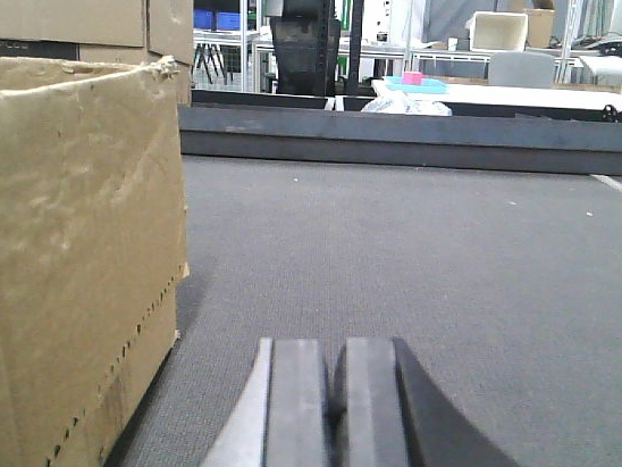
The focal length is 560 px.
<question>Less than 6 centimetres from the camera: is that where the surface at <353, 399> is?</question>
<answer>no</answer>
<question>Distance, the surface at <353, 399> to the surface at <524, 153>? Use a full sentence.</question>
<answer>Going straight from the surface at <353, 399> to the surface at <524, 153> covers 94.4 centimetres.</answer>
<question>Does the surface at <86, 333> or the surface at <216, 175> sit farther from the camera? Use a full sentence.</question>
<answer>For the surface at <86, 333> versus the surface at <216, 175>, the deeper object is the surface at <216, 175>.</answer>
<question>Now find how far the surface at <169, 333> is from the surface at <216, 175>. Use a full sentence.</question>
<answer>The 3D distance between the surface at <216, 175> and the surface at <169, 333> comes to 52.4 centimetres.</answer>
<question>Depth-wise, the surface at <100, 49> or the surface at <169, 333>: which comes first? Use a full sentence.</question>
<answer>Weighing the surface at <100, 49> against the surface at <169, 333> for camera distance, the nearer is the surface at <169, 333>.</answer>
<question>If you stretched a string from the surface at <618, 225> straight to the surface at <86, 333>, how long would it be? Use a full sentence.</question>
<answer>The 3D distance between the surface at <618, 225> and the surface at <86, 333> comes to 66.3 centimetres.</answer>
